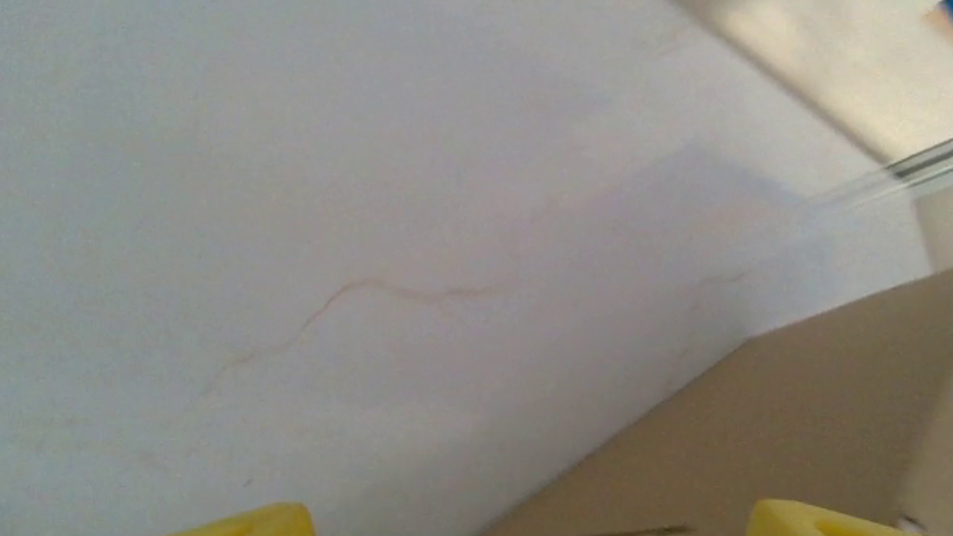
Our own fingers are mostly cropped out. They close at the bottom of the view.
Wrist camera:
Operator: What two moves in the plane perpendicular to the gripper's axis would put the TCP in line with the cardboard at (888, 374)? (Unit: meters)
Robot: Shift 0.118 m to the right and 0.041 m down.
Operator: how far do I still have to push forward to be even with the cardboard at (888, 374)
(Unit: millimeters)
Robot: 107 mm in the pointing direction.
